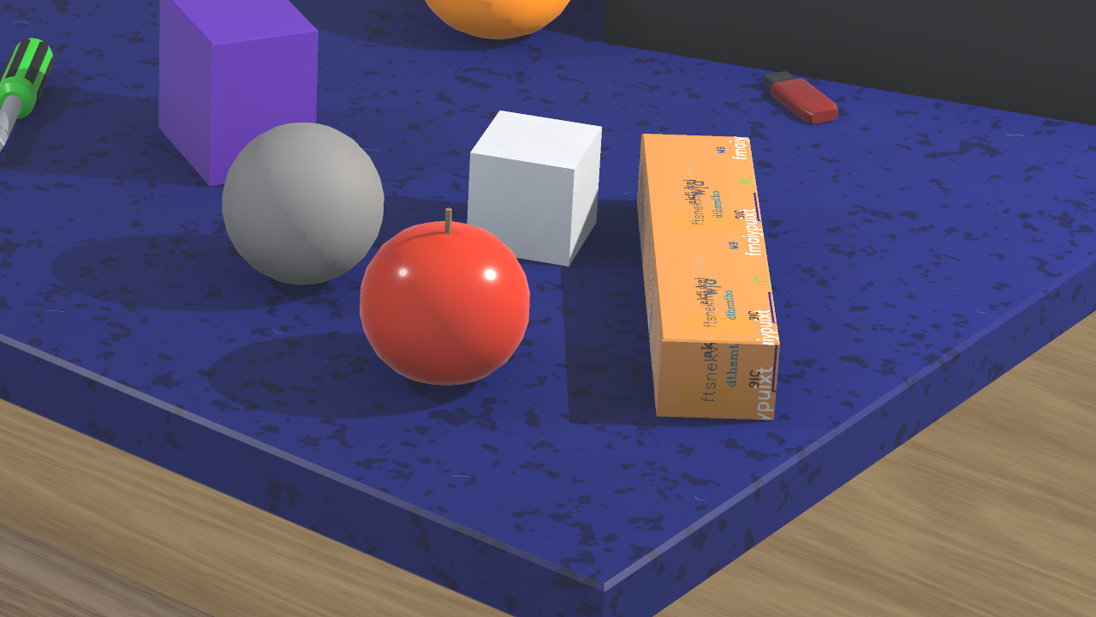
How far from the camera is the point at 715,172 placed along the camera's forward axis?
1846mm

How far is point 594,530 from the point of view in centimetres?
164.3

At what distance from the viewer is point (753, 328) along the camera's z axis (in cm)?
172.0

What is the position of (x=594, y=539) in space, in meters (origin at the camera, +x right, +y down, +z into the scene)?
(0.017, 0.086, 1.637)

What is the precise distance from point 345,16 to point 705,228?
0.33 metres

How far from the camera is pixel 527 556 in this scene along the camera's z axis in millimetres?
1626

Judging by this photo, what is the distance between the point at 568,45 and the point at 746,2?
0.288ft

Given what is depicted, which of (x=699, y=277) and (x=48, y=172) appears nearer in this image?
(x=699, y=277)

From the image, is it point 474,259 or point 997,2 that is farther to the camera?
point 997,2

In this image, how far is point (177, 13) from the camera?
6.208 feet

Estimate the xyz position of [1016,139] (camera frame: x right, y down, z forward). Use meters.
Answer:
(0.211, -0.076, 1.974)

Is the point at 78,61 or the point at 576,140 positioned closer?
the point at 576,140

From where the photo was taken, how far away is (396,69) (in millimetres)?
2009

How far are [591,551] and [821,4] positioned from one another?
1.491 ft

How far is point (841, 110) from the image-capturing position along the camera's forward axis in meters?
1.99

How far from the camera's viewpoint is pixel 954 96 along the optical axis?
200.6 cm

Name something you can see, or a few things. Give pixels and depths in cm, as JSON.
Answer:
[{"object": "screwdriver", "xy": [22, 82], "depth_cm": 193.4}, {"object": "block", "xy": [232, 76], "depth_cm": 187.0}]

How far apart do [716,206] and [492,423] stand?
0.16 meters
